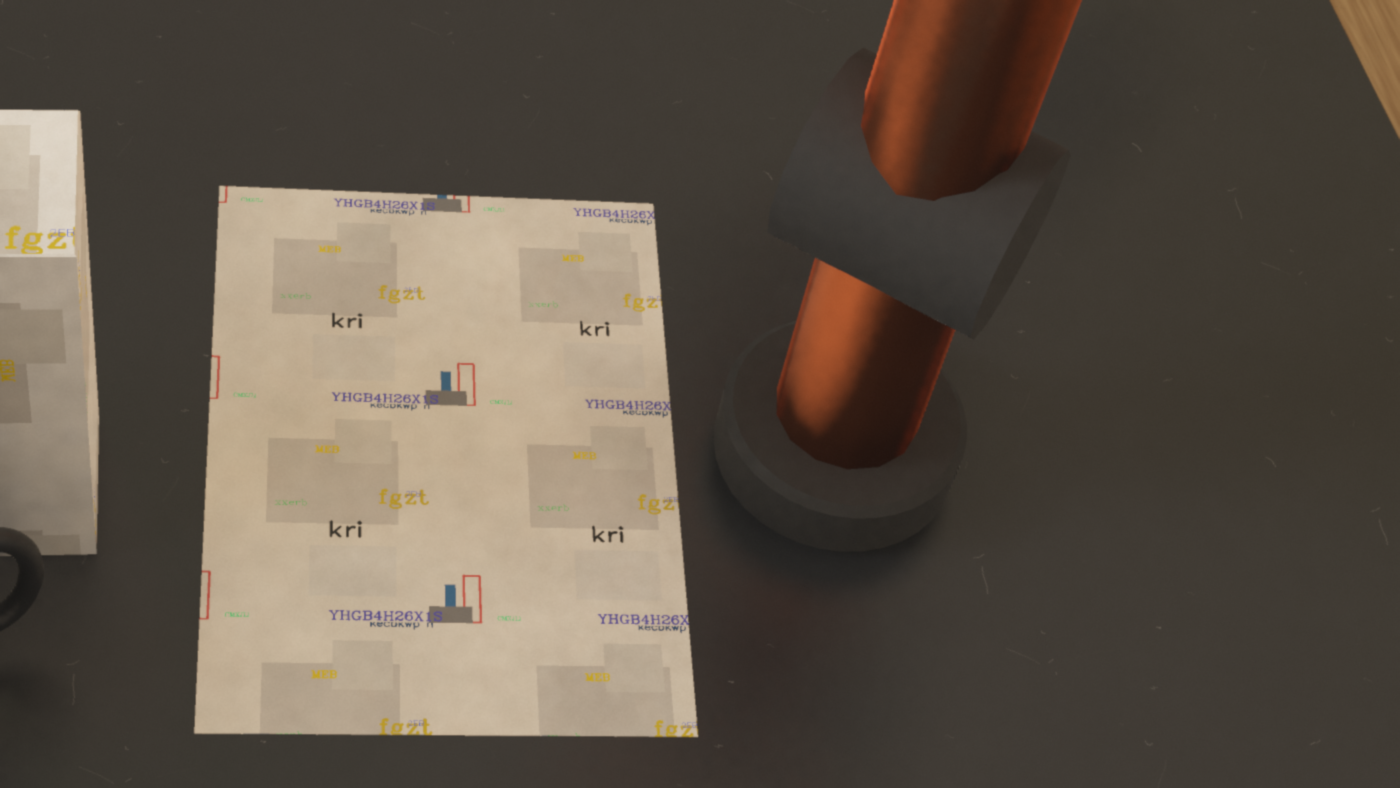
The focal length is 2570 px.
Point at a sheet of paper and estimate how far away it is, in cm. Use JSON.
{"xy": [440, 471], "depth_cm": 115.3}
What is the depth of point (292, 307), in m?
1.196
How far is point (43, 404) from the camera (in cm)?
101.1
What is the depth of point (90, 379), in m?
1.056
